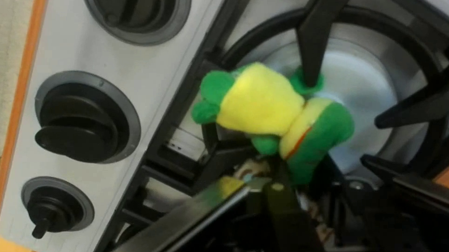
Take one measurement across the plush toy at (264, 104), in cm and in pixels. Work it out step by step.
Physical size ≈ 5.9 cm
Edge pixels: (212, 71), (332, 146)
Apparent size = √((332 - 212)² + (146 - 71)²) = 142 px
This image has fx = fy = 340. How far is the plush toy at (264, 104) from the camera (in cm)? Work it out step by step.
Depth = focal length × physical size / apparent size = 340 × 5.9 / 142 = 14.1 cm
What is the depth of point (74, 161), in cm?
20.5
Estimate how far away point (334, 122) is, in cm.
14.0
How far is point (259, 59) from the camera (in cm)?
15.8
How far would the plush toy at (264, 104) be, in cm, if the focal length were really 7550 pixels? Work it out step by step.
Depth = focal length × physical size / apparent size = 7550 × 5.9 / 142 = 313.7 cm
